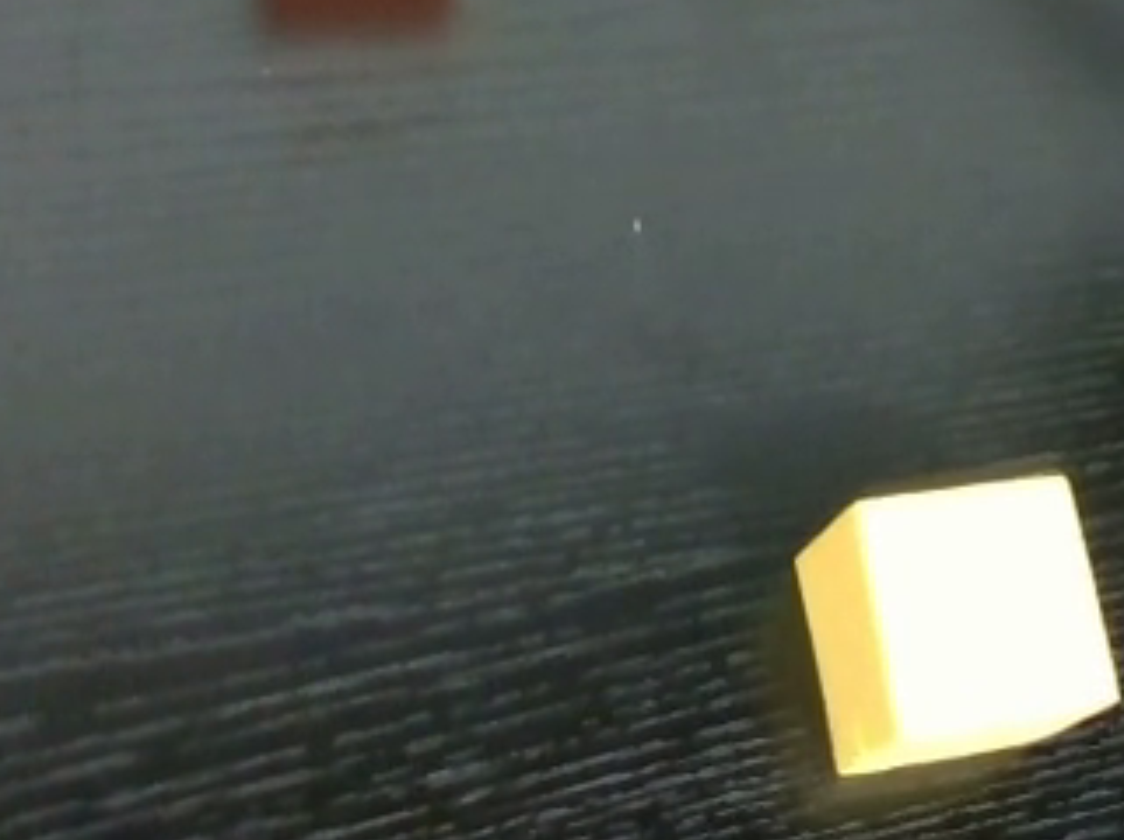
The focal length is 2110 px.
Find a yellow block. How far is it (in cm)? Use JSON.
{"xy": [954, 607], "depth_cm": 31.7}
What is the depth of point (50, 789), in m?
0.31
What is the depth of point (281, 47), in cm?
37.2
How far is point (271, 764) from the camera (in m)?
0.32
